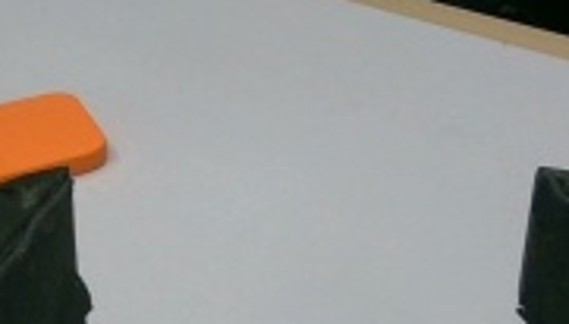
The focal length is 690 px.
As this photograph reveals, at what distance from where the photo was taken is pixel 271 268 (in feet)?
0.910

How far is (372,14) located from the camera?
1.718ft

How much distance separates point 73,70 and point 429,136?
22.5cm

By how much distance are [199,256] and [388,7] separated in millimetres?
379

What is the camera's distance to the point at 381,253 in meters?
0.287

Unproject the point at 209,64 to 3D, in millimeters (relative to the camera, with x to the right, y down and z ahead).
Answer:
(-50, -63, 444)

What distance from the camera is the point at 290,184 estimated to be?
12.97 inches

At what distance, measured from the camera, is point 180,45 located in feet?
1.541

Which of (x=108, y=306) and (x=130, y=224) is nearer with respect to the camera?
(x=108, y=306)

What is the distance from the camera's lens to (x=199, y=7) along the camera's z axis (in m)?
0.532

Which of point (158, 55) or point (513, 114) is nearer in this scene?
point (513, 114)

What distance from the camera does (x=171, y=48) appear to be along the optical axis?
0.462m

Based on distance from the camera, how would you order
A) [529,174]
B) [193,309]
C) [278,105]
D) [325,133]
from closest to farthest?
[193,309], [529,174], [325,133], [278,105]

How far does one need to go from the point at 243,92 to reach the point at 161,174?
97 mm

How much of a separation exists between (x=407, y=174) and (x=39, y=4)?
1.130 feet

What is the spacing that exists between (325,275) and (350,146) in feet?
0.338

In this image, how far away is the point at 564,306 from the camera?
9.2 centimetres

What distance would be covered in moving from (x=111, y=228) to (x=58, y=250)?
0.712 feet

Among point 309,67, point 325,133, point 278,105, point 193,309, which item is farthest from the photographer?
point 309,67

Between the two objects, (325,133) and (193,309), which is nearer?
(193,309)

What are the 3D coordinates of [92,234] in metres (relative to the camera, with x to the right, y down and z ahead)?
(-0.084, 0.031, 0.293)

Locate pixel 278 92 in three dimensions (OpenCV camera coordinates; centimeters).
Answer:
(-0.5, -4.1, 41.1)

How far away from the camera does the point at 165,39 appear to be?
0.476 m
